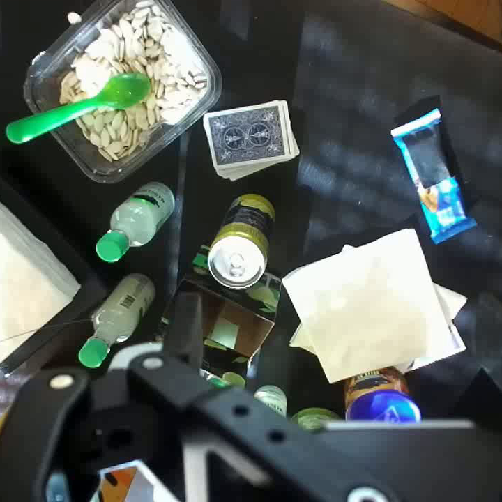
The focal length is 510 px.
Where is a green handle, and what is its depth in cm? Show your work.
Position in the image: (23, 130)
Edges: (6, 135), (100, 105)
Size in pixels = √((100 - 6)² + (135 - 105)²) = 99 px
Physical size ≈ 9.8 cm
Distance = focal length · physical size / size in pixels = 510 · 9.8 / 99 = 50.5 cm
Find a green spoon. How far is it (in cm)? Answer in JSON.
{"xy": [125, 91], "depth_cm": 52.6}
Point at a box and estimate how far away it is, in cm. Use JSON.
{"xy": [237, 309], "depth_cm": 55.9}
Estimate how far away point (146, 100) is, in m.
0.54
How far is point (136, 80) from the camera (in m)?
0.53
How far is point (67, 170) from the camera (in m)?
0.64
